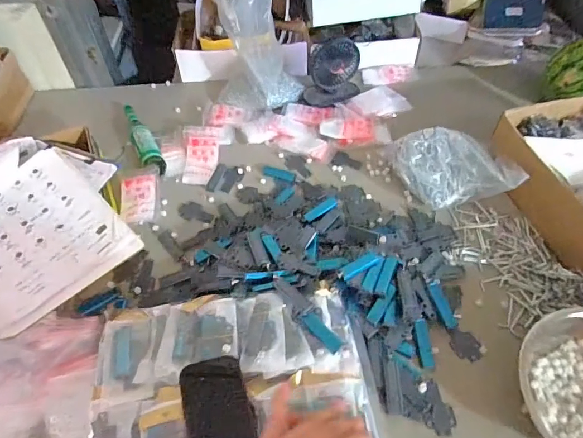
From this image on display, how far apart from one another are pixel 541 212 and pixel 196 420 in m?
0.689

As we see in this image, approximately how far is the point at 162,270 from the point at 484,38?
1099 mm

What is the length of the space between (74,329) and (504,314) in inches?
28.35

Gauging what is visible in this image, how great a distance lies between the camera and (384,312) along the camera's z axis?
0.664 m

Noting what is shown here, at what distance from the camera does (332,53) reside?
958 mm

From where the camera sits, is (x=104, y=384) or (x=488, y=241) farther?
(x=488, y=241)

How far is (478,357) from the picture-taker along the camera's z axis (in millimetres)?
660

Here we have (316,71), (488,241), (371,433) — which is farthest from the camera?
(316,71)

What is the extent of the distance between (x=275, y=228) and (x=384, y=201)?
24.6 cm

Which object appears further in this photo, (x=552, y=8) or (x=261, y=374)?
(x=552, y=8)

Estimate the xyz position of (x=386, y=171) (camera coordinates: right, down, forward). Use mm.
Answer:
(202, -100, 889)

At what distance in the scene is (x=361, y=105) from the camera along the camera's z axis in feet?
3.282

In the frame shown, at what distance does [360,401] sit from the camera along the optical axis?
0.557 m

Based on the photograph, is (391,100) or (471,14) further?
(471,14)

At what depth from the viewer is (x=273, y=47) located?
93.2cm

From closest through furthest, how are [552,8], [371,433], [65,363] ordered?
[371,433], [65,363], [552,8]

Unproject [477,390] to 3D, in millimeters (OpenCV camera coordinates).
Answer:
(287, 265, 651)

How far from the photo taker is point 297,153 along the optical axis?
928mm

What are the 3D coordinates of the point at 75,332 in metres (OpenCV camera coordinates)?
(-0.370, 0.193, 0.705)

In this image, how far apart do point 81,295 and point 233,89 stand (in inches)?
22.93

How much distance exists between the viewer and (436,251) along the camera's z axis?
0.765 m

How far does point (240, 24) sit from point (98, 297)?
0.603 m

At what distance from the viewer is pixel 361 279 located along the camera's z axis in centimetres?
68.0
